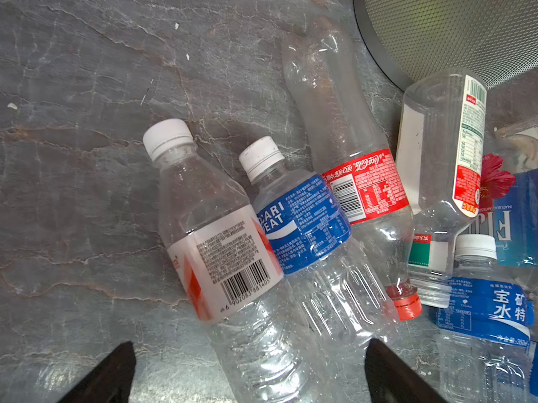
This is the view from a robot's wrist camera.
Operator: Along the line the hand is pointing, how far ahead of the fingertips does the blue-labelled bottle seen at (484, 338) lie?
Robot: Around 0.083 meters to go.
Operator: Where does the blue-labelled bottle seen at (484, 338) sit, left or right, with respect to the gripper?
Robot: From what I can see, right.
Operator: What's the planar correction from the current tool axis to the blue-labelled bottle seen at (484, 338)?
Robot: Shift 0.201 meters to the right and 0.099 meters down.
